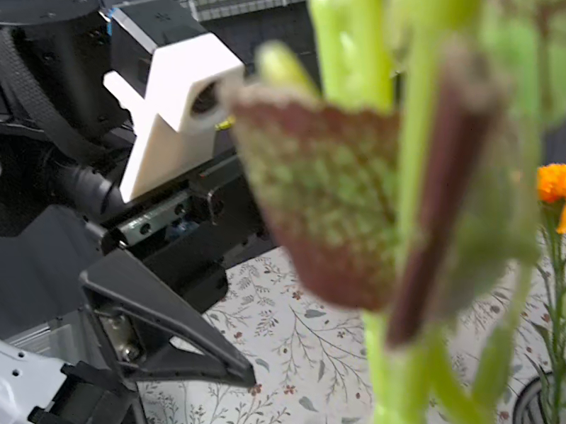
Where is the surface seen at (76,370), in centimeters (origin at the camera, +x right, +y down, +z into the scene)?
(-19.3, 14.8, 53.1)

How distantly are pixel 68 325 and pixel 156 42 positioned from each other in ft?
2.302

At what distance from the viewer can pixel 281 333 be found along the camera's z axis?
0.715 metres

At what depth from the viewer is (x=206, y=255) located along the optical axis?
0.925ft

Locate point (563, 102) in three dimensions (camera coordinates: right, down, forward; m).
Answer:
(0.036, -0.014, 0.055)

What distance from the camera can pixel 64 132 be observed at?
0.289 metres

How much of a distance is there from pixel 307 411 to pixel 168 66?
1.596 ft

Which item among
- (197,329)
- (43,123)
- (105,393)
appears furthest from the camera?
(105,393)

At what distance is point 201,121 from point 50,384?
0.385 meters

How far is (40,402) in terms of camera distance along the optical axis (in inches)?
19.89

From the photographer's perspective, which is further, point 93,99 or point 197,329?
point 93,99

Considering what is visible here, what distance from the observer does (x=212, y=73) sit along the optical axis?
0.218 m

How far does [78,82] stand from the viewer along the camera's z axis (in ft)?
0.971

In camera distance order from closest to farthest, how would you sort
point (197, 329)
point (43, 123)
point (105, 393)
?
1. point (197, 329)
2. point (43, 123)
3. point (105, 393)

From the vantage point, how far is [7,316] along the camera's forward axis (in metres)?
0.824

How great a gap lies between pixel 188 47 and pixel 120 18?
0.099 feet

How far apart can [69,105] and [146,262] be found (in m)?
0.095

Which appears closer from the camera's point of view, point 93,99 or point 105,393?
point 93,99

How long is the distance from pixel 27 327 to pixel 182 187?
0.672 metres

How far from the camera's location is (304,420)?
1.942 feet

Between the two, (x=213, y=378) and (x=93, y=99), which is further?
(x=93, y=99)

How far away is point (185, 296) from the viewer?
26.9 centimetres

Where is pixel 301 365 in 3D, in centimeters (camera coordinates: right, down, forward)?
(2.8, 19.7, 65.9)
